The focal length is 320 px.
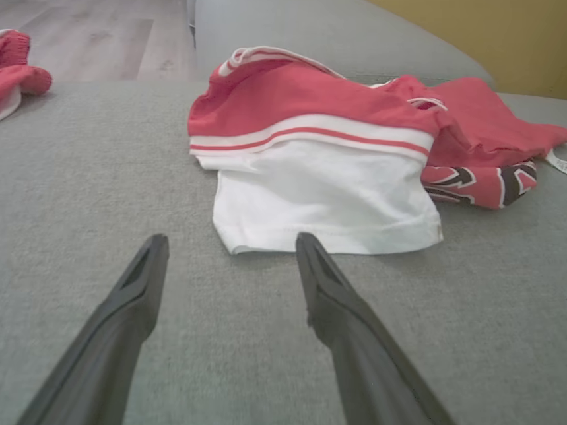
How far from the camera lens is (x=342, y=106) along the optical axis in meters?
0.201

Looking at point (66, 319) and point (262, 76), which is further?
point (262, 76)

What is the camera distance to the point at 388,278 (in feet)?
0.613

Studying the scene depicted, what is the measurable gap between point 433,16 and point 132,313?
1109 millimetres

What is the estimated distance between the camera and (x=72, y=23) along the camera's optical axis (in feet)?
5.627

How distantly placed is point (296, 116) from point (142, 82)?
23.5 centimetres

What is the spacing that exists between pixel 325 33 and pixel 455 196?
0.543m

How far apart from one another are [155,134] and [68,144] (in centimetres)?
6.8

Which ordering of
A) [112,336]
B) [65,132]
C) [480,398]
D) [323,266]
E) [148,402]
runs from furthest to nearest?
1. [65,132]
2. [480,398]
3. [148,402]
4. [323,266]
5. [112,336]

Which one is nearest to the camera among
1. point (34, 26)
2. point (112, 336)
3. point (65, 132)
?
point (112, 336)

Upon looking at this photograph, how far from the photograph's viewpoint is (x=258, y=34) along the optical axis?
2.058 feet

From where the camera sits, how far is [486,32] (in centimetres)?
78.0

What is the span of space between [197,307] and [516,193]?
0.210m

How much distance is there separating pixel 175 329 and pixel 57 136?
197 millimetres

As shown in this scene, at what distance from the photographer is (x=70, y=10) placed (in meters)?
1.951

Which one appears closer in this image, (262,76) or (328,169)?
(328,169)

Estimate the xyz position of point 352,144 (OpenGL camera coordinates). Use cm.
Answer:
(3.9, 3.9, -19.6)

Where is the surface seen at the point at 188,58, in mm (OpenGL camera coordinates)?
(-451, 739, -1491)

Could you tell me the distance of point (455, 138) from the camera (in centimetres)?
20.7

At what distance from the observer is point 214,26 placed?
0.778 m

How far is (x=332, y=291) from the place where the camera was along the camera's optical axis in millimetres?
83

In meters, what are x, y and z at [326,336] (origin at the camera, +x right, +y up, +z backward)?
(0.011, -0.032, -0.085)

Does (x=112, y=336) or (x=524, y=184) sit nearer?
(x=112, y=336)
